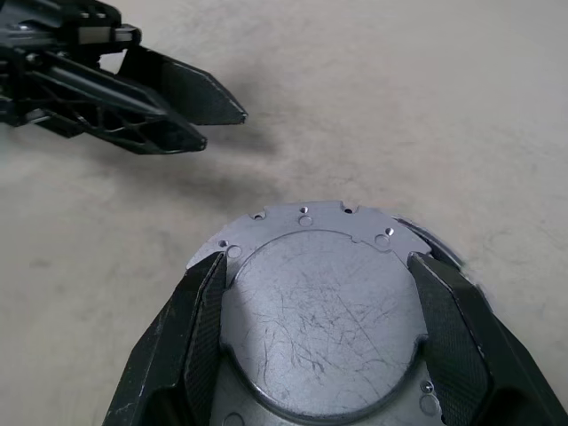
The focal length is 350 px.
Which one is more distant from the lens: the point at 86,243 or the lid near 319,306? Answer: The point at 86,243.
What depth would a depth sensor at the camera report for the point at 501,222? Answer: 141 mm.
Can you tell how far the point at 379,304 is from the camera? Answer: 93 mm.
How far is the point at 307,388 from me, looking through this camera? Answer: 80 mm.
